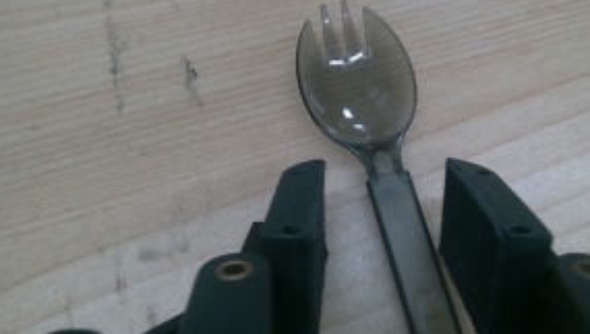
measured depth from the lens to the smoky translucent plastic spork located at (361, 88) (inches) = 5
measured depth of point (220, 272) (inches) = 3
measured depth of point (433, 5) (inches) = 6
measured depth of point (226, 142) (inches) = 5
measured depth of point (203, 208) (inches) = 5
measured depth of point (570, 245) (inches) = 4
